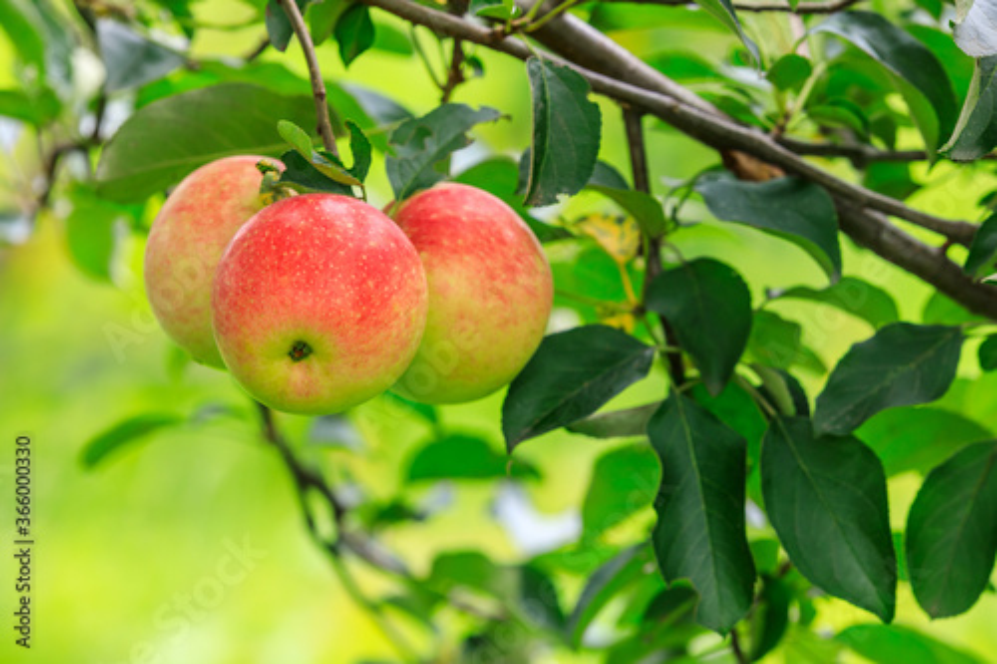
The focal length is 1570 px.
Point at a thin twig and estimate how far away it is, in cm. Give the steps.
Position in the image: (653, 242)
Edges: (629, 108), (676, 385)
Apparent span = sqrt((676 - 629)^2 + (385 - 108)^2) = 281 px
Real span ≈ 11.4 cm
Distance from the camera = focal length * real span / apparent span = 1570 * 11.4 / 281 = 63.7 cm
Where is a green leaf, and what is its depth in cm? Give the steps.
Position in the image: (702, 511)
Edges: (680, 395), (722, 631)
Apparent span = sqrt((722 - 680)^2 + (631 - 395)^2) = 240 px
Real span ≈ 8.6 cm
Distance from the camera = focal length * real span / apparent span = 1570 * 8.6 / 240 = 56.3 cm
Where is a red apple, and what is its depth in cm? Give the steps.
Position in the image: (320, 304)
Edges: (274, 407), (363, 204)
Apparent span = sqrt((363 - 274)^2 + (407 - 204)^2) = 222 px
Real span ≈ 7.1 cm
Distance from the camera = focal length * real span / apparent span = 1570 * 7.1 / 222 = 50.2 cm
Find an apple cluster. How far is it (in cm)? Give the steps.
Position in the image: (345, 292)
Edges: (146, 268), (549, 312)
Apparent span = sqrt((549 - 146)^2 + (312 - 268)^2) = 405 px
Real span ≈ 13.3 cm
Distance from the camera = focal length * real span / apparent span = 1570 * 13.3 / 405 = 51.6 cm
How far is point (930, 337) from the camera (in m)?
0.60
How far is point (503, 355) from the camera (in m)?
0.55
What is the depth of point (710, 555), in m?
0.56
